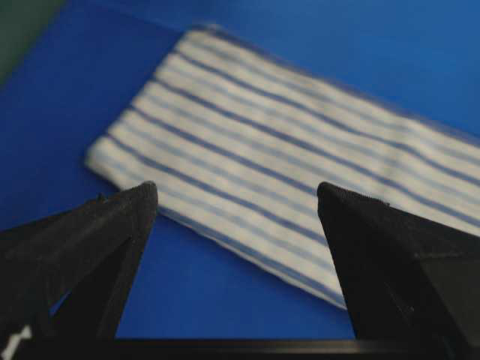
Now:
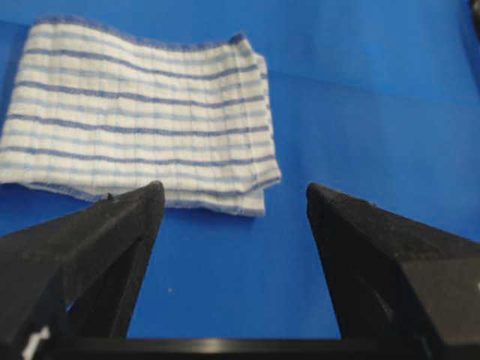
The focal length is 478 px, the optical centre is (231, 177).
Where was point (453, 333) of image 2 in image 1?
on the gripper
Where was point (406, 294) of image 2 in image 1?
on the gripper
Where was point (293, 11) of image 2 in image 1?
out of view
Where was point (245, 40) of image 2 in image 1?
out of view
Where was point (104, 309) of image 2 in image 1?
on the gripper
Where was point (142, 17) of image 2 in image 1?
out of view
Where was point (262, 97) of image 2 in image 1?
out of view
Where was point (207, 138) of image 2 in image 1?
out of view
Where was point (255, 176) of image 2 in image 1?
out of view
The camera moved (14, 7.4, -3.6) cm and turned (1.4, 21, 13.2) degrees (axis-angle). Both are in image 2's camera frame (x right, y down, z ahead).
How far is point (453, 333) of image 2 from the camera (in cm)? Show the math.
In image 1: it moves with the camera, so can't triangulate
Depth ~ 8.3 cm
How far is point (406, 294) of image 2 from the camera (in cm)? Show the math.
In image 1: it moves with the camera, so can't triangulate
Depth ~ 8.8 cm
